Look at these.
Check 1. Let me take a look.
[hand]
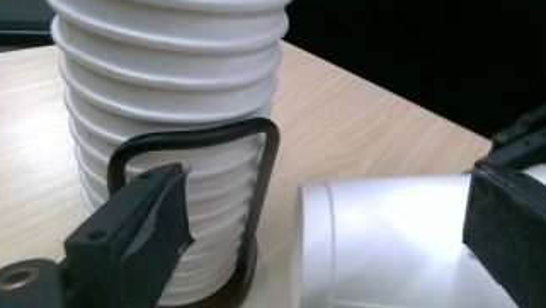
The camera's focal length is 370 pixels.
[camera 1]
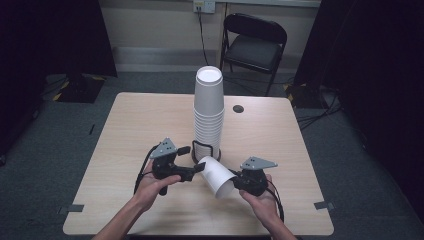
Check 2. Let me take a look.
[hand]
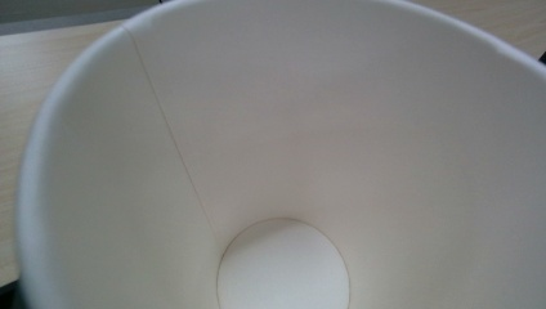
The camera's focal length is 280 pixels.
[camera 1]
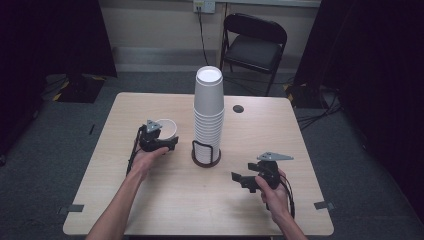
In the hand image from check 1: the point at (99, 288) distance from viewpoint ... 2.6 inches
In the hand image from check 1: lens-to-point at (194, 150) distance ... 5.6 inches
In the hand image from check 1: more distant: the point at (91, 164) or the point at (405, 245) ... the point at (91, 164)
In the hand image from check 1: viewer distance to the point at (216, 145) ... 5.8 inches
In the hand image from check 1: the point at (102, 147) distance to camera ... 5.7 inches
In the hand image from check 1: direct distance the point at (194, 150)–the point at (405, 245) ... 3.4 inches
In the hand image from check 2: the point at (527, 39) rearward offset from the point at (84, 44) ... 2.6 inches
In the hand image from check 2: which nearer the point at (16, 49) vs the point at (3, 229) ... the point at (3, 229)
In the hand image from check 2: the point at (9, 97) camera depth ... 7.8 inches
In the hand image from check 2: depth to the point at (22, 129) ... 7.1 inches
